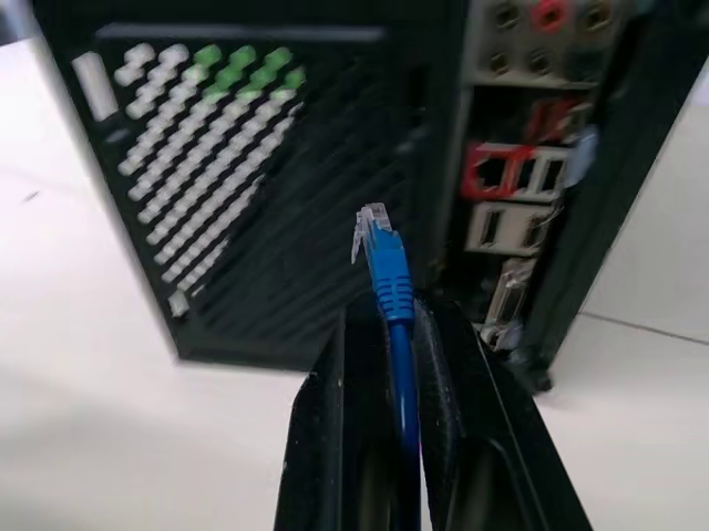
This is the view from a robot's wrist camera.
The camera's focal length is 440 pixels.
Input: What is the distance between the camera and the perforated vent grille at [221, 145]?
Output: Approximately 0.149 meters
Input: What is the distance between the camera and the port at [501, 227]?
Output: Approximately 0.163 meters
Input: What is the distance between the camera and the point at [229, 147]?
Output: Approximately 0.149 meters
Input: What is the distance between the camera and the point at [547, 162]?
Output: Approximately 0.142 meters
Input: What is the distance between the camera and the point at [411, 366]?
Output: Approximately 0.080 meters
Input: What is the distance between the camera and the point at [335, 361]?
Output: Approximately 0.069 meters
